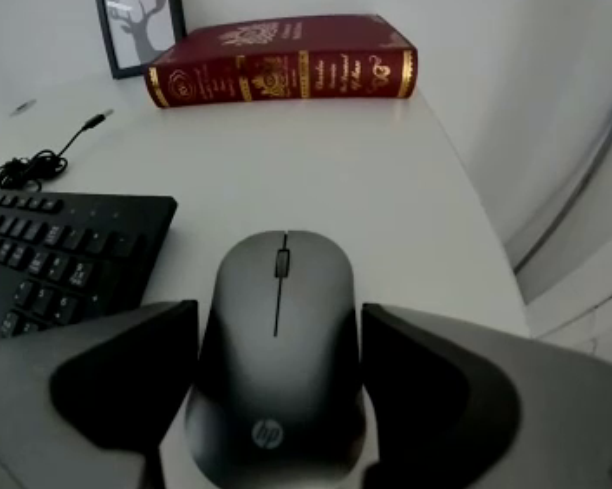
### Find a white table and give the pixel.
<295, 176>

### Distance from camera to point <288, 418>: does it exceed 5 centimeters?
yep

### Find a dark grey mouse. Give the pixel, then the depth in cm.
<276, 358>, 9 centimeters

